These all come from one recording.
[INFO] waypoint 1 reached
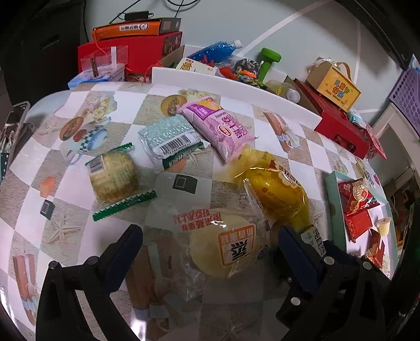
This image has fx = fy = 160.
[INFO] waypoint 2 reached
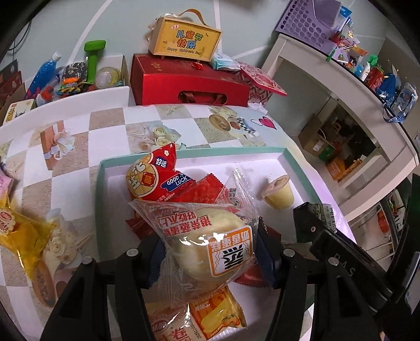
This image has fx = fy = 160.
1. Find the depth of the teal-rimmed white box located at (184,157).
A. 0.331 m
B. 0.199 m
B
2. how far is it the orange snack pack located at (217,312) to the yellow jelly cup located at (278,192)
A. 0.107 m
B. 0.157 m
B
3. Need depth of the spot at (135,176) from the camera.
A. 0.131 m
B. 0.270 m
A
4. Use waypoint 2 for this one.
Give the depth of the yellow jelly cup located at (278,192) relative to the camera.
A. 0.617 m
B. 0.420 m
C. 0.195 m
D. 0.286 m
C
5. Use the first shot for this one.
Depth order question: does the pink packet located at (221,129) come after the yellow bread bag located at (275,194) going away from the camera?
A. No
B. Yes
B
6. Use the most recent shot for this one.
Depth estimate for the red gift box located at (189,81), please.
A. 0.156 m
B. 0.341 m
B
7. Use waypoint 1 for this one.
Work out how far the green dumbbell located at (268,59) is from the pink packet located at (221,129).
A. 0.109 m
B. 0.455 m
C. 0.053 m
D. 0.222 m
B
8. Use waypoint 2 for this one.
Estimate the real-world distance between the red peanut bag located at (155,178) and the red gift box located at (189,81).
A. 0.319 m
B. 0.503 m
A
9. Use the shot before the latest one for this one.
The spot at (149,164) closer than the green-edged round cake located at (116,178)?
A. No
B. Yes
A
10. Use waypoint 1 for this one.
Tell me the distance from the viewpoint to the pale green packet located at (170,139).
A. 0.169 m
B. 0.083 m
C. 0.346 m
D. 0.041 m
A
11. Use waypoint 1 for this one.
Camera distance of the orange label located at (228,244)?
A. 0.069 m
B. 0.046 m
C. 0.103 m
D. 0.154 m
C
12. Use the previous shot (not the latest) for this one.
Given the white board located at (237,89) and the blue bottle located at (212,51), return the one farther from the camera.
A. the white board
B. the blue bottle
B
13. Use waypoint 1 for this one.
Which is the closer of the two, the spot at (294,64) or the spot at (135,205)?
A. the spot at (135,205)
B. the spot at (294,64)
A
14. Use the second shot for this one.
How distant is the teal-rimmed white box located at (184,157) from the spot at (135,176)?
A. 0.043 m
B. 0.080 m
B
